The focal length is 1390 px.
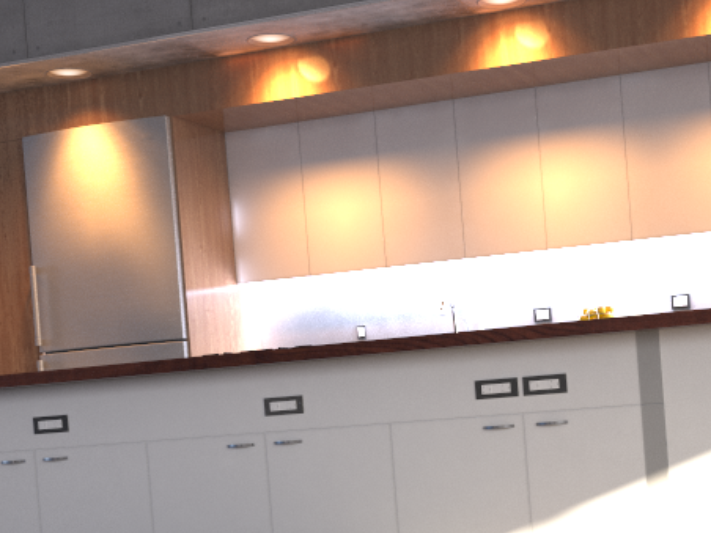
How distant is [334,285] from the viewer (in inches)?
335

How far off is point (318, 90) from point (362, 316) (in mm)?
1418

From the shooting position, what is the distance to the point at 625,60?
7274mm

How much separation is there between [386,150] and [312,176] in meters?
0.49

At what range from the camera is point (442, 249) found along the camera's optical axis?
795 cm

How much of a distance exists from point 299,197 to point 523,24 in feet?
5.98

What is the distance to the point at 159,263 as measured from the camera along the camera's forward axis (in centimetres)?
804

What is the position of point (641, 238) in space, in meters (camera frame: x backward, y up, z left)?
(-7.45, 0.16, -1.53)

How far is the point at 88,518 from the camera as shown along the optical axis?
18.6 ft

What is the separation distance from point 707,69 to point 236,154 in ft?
9.31

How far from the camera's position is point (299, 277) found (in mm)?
8353

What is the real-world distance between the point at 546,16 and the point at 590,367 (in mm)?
2897

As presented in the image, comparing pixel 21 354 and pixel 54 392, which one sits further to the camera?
pixel 21 354

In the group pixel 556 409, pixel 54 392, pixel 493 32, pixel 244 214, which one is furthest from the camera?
pixel 244 214

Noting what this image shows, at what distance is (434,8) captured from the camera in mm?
7222

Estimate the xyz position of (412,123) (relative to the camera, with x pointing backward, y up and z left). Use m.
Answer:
(-8.09, 0.81, -0.33)

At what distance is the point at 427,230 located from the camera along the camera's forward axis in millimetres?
8003

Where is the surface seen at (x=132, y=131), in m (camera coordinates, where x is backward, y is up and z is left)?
(-8.15, 0.73, 1.21)

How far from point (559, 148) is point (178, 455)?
3.15m

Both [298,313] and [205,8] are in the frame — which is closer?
[205,8]

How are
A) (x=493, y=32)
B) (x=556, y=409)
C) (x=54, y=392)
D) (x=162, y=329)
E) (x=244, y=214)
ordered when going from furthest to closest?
(x=244, y=214)
(x=162, y=329)
(x=493, y=32)
(x=54, y=392)
(x=556, y=409)

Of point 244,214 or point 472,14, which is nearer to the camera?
point 472,14

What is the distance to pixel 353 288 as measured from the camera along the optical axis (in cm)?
844
